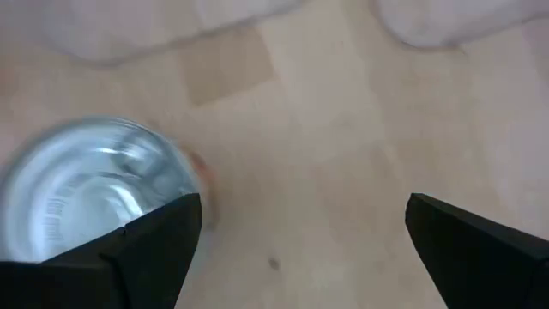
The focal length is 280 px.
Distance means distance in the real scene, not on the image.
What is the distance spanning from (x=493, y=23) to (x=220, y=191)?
18.0 cm

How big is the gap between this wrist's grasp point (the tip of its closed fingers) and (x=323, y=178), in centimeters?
4.6

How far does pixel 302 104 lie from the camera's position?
0.153m

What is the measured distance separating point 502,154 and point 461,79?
0.048 metres

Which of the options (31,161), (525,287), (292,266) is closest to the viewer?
(525,287)

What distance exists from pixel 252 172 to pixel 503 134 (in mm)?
142

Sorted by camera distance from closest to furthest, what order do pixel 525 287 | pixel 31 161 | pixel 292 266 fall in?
pixel 525 287 → pixel 31 161 → pixel 292 266

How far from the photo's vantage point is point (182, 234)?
0.088 metres

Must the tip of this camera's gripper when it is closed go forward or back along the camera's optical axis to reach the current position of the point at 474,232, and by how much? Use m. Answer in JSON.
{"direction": "back", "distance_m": 0.037}

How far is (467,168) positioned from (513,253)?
4.17 inches

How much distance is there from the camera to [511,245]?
2.50 inches

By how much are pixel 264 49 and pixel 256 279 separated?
0.126 m

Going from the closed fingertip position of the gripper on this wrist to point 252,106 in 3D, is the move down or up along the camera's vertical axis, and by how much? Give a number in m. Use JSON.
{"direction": "up", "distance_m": 0.045}

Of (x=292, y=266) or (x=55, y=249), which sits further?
(x=292, y=266)

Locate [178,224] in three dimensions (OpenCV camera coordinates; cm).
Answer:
(-3.0, 2.1, 8.5)

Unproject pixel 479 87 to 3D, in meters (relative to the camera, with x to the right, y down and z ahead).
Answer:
(0.115, -0.038, 0.154)

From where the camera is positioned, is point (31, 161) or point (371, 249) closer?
point (31, 161)

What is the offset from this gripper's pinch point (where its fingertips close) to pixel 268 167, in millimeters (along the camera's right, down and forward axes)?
(-14, -12, 42)

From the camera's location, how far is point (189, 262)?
3.70 inches

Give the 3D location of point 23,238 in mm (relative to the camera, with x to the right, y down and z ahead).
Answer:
(-104, 34, 114)

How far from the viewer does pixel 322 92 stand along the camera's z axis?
15.3 centimetres

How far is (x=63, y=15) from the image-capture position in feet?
0.497

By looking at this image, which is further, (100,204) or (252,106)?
(252,106)

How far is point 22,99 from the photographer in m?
0.150

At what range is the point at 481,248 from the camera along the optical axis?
7.0cm

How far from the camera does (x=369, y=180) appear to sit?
15.2 cm

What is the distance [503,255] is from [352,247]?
9.2 cm
